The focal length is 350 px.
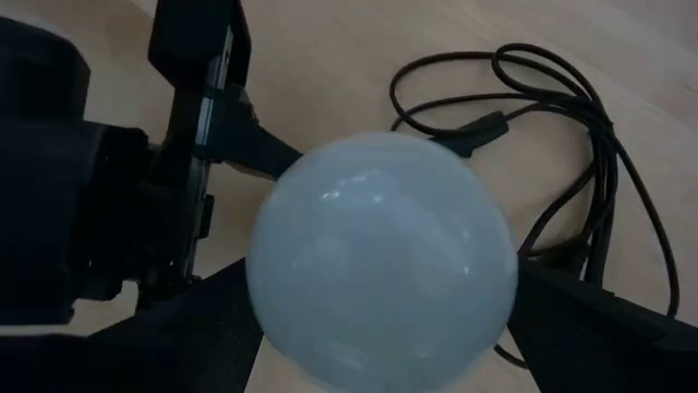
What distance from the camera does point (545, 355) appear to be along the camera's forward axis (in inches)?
3.18

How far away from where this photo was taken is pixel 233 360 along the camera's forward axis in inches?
3.01

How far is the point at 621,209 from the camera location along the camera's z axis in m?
0.229

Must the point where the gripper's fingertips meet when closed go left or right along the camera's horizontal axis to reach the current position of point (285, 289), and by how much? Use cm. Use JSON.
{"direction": "left", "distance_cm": 2.5}

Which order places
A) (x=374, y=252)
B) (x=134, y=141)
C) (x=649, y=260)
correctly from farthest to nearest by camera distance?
(x=649, y=260)
(x=134, y=141)
(x=374, y=252)

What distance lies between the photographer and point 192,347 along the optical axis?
0.060 metres

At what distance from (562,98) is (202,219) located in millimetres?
228

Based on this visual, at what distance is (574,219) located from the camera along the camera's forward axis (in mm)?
230

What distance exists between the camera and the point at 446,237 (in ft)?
0.243

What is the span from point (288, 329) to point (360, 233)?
27 millimetres

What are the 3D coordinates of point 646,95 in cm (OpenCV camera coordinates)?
(19.5, -6.8, 23.2)

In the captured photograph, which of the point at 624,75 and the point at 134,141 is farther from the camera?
the point at 624,75

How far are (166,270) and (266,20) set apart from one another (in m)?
0.184

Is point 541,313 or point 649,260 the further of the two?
point 649,260

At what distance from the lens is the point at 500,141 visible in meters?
0.234

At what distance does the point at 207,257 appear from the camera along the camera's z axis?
0.237 meters

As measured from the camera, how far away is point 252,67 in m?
0.242

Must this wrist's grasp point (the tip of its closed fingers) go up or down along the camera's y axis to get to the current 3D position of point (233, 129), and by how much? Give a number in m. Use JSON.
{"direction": "up", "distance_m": 0.046}

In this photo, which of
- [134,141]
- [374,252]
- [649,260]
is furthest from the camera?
[649,260]

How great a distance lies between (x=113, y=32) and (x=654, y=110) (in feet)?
1.221

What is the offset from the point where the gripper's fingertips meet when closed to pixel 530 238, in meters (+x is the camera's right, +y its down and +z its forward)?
(0.104, 0.007, 0.117)

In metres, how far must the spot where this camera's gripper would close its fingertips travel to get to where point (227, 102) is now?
0.089

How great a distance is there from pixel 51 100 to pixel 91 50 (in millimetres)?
214

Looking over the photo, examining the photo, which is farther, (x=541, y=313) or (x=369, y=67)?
(x=369, y=67)

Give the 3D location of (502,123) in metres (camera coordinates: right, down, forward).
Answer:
(0.098, -0.049, 0.230)

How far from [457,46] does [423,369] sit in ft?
0.722

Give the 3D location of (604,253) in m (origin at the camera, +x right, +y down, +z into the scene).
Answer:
(0.159, 0.034, 0.220)
